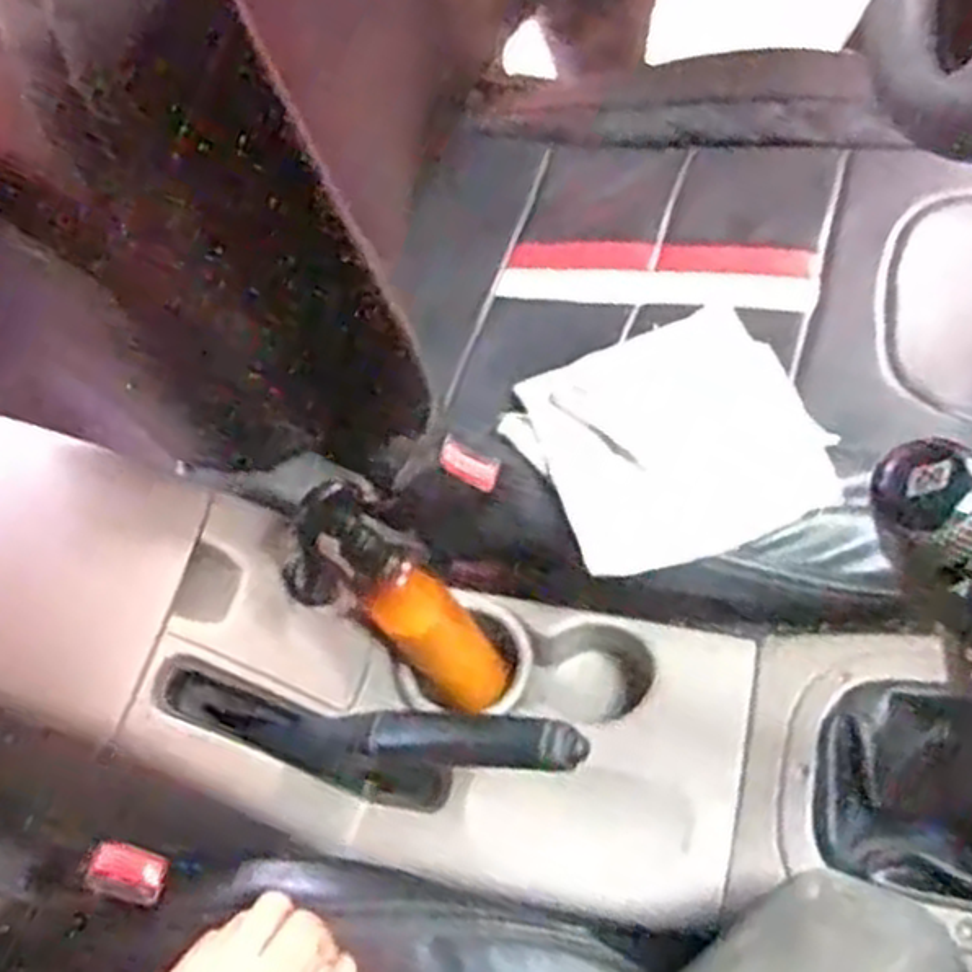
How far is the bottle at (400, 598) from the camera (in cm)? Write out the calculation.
Opposite edges: (298, 506), (483, 712)
True size ≈ 17.8 cm
Size in the image = √((483 - 298)² + (712 - 506)²) = 277 px
Focal length ≈ 1170 px
Depth = focal length · true size / size in the image = 1170 · 17.8 / 277 = 75.2 cm
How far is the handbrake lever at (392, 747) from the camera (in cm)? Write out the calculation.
Opposite edges: (258, 747), (586, 738)
True size ≈ 18.5 cm
Size in the image = √((586 - 258)² + (747 - 738)²) = 328 px
Depth = focal length · true size / size in the image = 1170 · 18.5 / 328 = 66.0 cm
